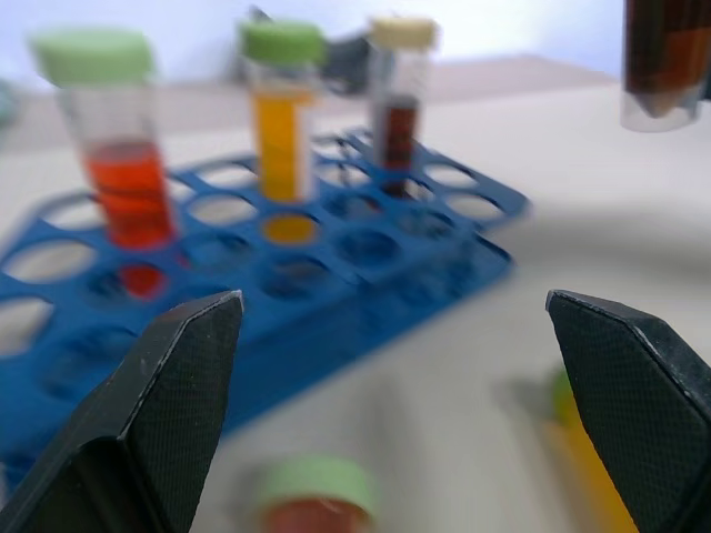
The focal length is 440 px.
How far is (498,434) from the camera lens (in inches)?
6.40

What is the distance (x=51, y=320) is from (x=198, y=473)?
11.2cm

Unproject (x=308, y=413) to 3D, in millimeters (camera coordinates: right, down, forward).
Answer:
(-19, 56, 170)

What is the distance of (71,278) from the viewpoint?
17.0cm

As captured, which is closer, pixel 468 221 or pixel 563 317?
pixel 563 317

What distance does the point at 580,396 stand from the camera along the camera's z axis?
0.09 metres

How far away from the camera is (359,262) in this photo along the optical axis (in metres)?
0.19

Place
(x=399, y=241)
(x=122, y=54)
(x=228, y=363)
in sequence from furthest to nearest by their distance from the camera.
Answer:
(x=399, y=241)
(x=122, y=54)
(x=228, y=363)

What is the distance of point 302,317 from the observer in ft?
0.53

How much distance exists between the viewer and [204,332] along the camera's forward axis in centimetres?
8.0

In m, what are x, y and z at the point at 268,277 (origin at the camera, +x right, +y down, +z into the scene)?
(-0.036, 0.004, 0.180)

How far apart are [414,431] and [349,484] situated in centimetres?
4.5

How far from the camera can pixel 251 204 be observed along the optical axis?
0.22 metres

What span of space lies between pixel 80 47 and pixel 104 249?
78 mm

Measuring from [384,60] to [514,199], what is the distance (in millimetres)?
99

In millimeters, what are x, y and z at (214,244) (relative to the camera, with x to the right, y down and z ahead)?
(-64, -10, 198)

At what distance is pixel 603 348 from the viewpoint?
7.9cm

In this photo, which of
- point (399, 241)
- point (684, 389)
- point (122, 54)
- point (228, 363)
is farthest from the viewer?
point (399, 241)

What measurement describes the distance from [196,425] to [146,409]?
1.6cm

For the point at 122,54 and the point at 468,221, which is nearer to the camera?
the point at 122,54

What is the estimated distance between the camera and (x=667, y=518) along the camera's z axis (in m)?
0.06

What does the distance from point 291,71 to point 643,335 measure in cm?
17.2
